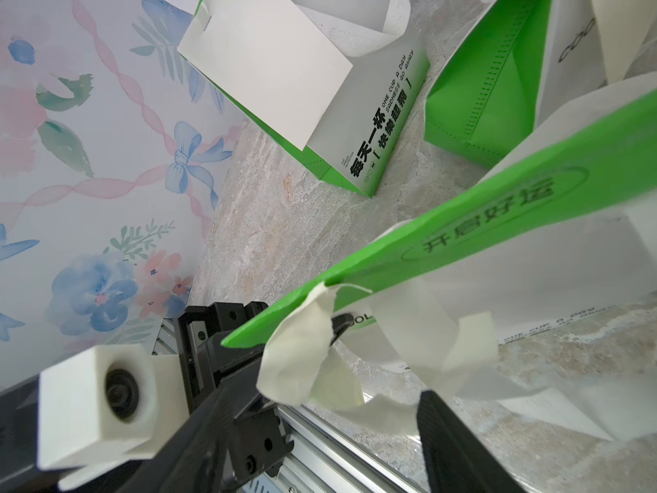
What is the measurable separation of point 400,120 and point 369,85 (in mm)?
81

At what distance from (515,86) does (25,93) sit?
62.8cm

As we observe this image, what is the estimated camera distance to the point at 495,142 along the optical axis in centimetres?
27.6

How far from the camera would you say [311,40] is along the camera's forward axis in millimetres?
250

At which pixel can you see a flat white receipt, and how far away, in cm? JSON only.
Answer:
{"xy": [268, 64], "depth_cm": 24.7}

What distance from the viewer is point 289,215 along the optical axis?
504 mm

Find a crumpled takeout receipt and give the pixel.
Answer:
(302, 362)

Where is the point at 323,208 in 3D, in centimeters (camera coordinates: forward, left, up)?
(46.6, 1.0, 6.0)

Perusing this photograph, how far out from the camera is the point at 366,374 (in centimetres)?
36.7

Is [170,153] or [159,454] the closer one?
[159,454]

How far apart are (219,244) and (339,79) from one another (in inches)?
16.89

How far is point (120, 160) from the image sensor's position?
0.508m

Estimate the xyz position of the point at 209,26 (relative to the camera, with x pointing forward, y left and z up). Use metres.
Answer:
(0.224, 0.096, 0.166)

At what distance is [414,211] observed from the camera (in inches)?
14.98

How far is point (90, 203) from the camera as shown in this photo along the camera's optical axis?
0.485 meters

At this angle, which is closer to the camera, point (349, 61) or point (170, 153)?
point (349, 61)

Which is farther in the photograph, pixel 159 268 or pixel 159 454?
pixel 159 268

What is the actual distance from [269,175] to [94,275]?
0.364 metres

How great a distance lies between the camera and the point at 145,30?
19.94 inches
